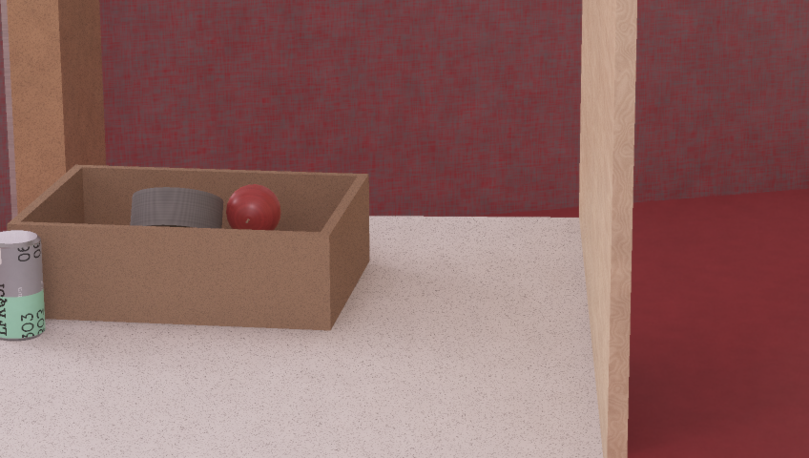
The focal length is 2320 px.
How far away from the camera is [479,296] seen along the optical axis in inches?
116.07

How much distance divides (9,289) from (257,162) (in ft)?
10.527

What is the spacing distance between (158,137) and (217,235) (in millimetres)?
3108

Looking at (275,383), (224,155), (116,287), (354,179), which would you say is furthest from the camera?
(224,155)

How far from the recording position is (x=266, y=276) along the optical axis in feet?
9.193

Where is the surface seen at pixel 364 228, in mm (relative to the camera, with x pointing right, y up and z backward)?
(-52, 1, -3045)

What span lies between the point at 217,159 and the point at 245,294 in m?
3.139

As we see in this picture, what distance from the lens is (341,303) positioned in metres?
2.878

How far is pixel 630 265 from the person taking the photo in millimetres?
2259

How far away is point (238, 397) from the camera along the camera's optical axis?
258.8cm

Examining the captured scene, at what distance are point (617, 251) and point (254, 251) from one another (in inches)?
26.22

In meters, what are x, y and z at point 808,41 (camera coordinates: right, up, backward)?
(1.100, 0.510, -6.305)

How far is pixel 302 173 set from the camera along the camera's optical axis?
10.065ft

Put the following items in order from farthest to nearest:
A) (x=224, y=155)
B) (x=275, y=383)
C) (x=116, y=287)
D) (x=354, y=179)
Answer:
(x=224, y=155) → (x=354, y=179) → (x=116, y=287) → (x=275, y=383)

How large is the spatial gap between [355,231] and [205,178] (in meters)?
0.242

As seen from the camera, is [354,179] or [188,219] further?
[354,179]

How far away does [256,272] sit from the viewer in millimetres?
2803

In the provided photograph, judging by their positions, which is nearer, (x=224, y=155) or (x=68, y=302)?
(x=68, y=302)

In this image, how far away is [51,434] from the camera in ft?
8.131

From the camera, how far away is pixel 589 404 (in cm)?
256.2

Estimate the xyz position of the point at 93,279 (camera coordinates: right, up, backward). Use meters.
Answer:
(-0.381, -0.061, -2.835)

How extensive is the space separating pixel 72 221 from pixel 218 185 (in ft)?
0.655
